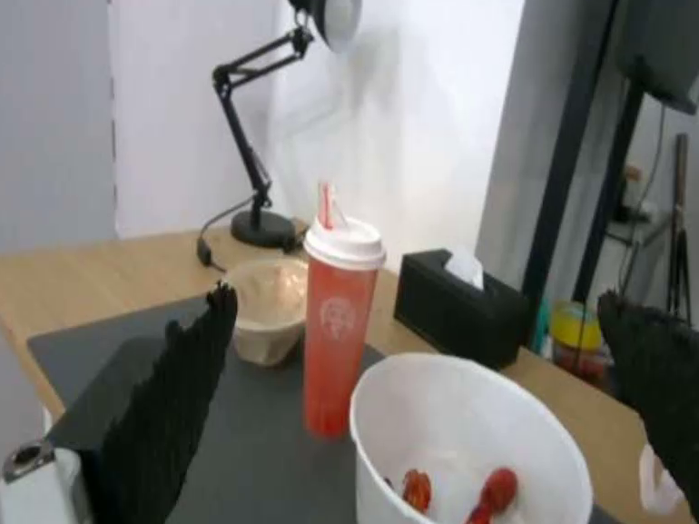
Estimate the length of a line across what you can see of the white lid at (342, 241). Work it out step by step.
Actual size ≈ 8.7 cm
Opposite edges: (307, 230), (385, 256)
Size in pixels = √((385 - 307)² + (256 - 230)²) = 82 px
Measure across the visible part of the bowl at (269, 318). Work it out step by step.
Actual size ≈ 15.5 cm
Opposite edges: (264, 259), (273, 364)
Size in pixels = √((273 - 264)² + (364 - 259)²) = 105 px
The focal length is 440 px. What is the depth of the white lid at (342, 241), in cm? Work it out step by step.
Distance from the camera = focal length · actual size / size in pixels = 440 · 8.7 / 82 = 46.7 cm
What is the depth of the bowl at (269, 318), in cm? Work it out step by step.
Distance from the camera = focal length · actual size / size in pixels = 440 · 15.5 / 105 = 65.0 cm
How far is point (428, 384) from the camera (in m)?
0.53
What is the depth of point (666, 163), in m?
2.67
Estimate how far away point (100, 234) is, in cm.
120.7
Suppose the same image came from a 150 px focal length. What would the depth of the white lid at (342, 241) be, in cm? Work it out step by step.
Distance from the camera = focal length · actual size / size in pixels = 150 · 8.7 / 82 = 15.9 cm
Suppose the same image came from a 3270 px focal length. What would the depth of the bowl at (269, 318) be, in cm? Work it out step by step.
Distance from the camera = focal length · actual size / size in pixels = 3270 · 15.5 / 105 = 482.7 cm
